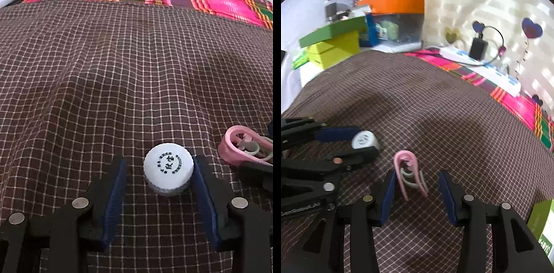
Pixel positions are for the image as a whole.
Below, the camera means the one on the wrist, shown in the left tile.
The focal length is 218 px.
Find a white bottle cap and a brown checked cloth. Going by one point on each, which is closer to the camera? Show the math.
White bottle cap: pixel (168, 173), depth ~ 11.2 cm
Brown checked cloth: pixel (88, 84), depth ~ 15.9 cm
Depths: 11.2 < 15.9
Answer: white bottle cap
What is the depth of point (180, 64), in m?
0.193
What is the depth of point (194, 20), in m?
0.263
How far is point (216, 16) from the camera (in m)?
0.287
